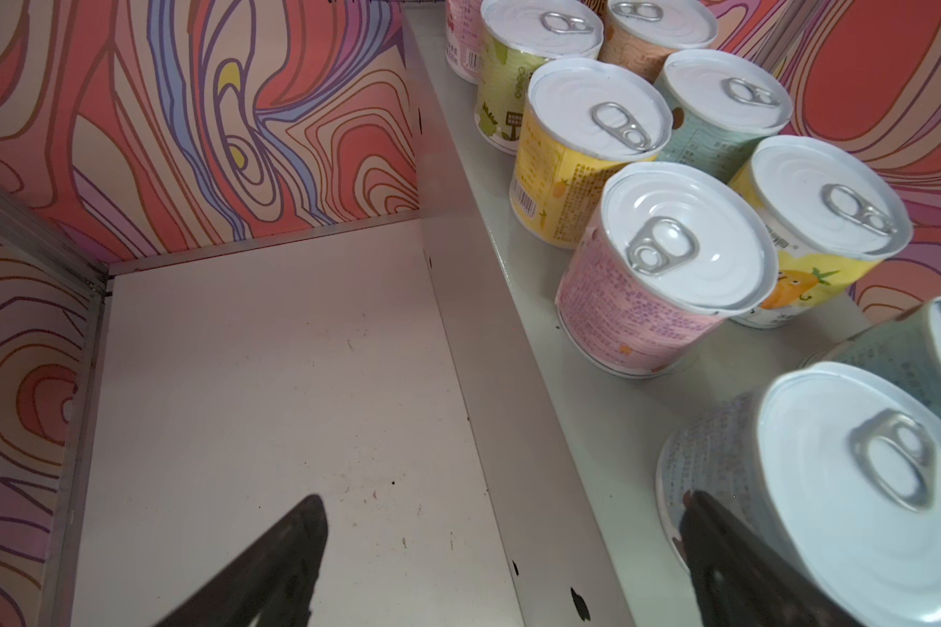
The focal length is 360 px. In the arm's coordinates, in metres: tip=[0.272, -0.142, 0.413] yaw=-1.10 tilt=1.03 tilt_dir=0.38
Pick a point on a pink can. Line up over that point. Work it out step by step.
Pink can: pixel (463, 23)
Going straight down, the gripper lands at: (450, 546)
Error right in the picture ≈ -0.020 m, ignoring height (the point only appears right of the landing spot because of the viewpoint)
Error up in the picture ≈ 0.293 m
Picture right, in the arm's axes = (cos(yaw), sin(yaw)) = (cos(-1.10), sin(-1.10)) = (0.454, -0.891)
Picture up, in the arm's axes = (-sin(yaw), cos(yaw)) = (0.891, 0.454)
Move = error right × picture right + error up × picture up = -0.020 × (0.454, -0.891) + 0.293 × (0.891, 0.454) = (0.252, 0.151) m
Goal = tip + move = (0.272, -0.142) + (0.252, 0.151) = (0.524, 0.009) m
Length of the move = √(0.252² + 0.151²) = 0.294 m
Already lined up (within 0.02 m)? 0.294 ≥ 0.02, so no
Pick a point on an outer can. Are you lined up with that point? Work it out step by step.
Outer can: pixel (730, 105)
Going straight down, the gripper lands at: (450, 546)
Error right in the picture ≈ 0.130 m
Error up in the picture ≈ 0.189 m
Picture right, in the arm's axes = (cos(yaw), sin(yaw)) = (cos(-1.10), sin(-1.10)) = (0.454, -0.891)
Picture up, in the arm's axes = (-sin(yaw), cos(yaw)) = (0.891, 0.454)
Move = error right × picture right + error up × picture up = 0.130 × (0.454, -0.891) + 0.189 × (0.891, 0.454) = (0.227, -0.030) m
Goal = tip + move = (0.272, -0.142) + (0.227, -0.030) = (0.499, -0.172) m
Length of the move = √(0.227² + (-0.030)²) = 0.229 m
Lined up (within 0.02 m)? 0.229 ≥ 0.02, so no
